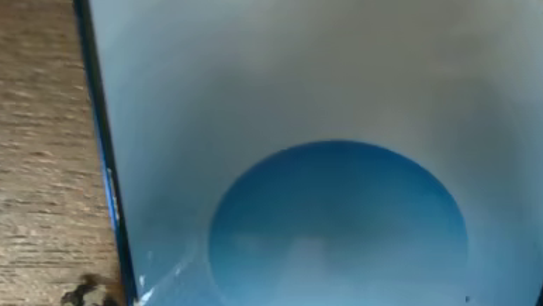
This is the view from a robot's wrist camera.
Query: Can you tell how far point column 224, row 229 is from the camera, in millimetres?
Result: 79
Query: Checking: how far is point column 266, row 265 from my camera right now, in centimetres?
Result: 8.1
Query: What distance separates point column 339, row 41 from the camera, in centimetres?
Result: 6.4
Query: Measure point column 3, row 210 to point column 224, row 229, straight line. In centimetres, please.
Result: 4.5
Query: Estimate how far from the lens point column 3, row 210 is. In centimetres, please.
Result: 9.3
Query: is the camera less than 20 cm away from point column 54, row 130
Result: Yes.
